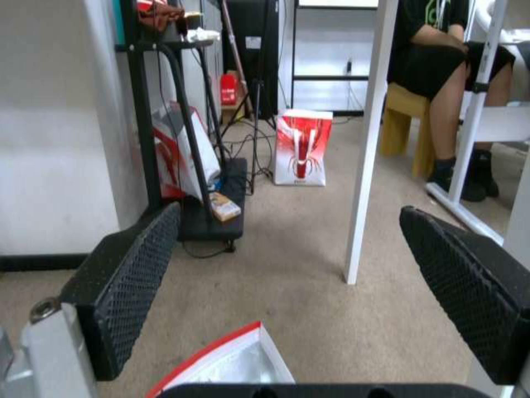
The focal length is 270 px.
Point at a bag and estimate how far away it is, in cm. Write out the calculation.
Position in the image: (304, 130)
Endpoints: (276, 146), (325, 149)
Size in pixels = √((325 − 276)² + (149 − 146)²) = 49 px
Actual size ≈ 25.9 cm
Depth = focal length × actual size ÷ size in pixels = 270 × 25.9 ÷ 49 = 142.7 cm
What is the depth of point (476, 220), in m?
1.183
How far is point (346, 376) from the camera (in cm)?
63.9
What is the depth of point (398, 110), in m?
1.705
